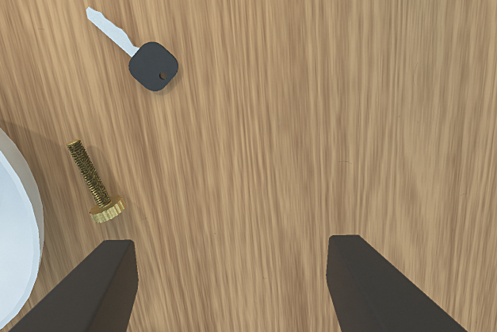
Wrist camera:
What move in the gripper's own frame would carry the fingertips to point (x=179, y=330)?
0.035m left; 0.149m down; 0.115m forward.
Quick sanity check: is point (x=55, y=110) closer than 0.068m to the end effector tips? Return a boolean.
False
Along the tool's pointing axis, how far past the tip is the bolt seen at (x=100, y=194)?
0.106m.
